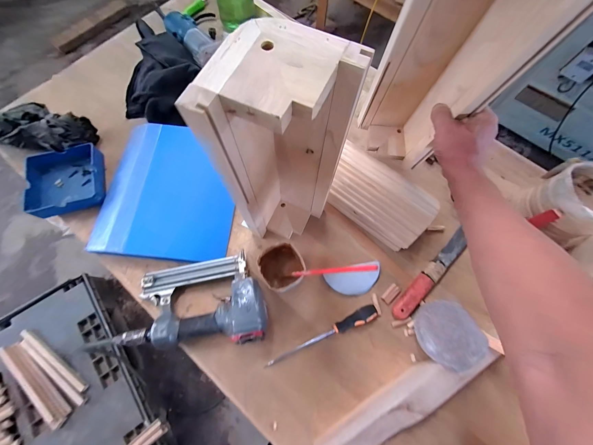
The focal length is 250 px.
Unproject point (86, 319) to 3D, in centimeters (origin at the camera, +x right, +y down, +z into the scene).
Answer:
(-86.4, 40.0, 102.7)

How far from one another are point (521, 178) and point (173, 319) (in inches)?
32.52

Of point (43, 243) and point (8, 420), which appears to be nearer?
point (8, 420)

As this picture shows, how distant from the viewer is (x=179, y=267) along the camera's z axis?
495 millimetres

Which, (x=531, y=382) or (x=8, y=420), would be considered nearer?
(x=531, y=382)

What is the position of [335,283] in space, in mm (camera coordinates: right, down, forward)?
(77, 121, 494)

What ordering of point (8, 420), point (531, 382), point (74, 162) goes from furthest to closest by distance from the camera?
point (8, 420) > point (74, 162) > point (531, 382)

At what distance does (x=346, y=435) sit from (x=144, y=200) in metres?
0.570

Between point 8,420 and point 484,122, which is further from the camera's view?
point 8,420

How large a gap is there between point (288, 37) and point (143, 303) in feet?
1.694

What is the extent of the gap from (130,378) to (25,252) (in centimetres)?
85.2

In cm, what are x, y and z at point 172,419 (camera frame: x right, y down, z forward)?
(-52.3, 83.0, 105.1)

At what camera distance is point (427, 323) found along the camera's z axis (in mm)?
472

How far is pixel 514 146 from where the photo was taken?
1.479m

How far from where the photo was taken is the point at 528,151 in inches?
56.84

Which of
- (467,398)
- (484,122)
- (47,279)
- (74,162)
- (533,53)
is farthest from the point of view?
(47,279)

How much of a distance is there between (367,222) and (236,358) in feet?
1.189

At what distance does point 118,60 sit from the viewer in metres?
0.718

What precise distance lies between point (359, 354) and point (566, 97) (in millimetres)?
1490

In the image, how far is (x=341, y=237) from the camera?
21.59 inches

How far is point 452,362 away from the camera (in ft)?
1.407

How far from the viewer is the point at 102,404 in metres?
0.932

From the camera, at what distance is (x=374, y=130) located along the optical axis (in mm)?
542
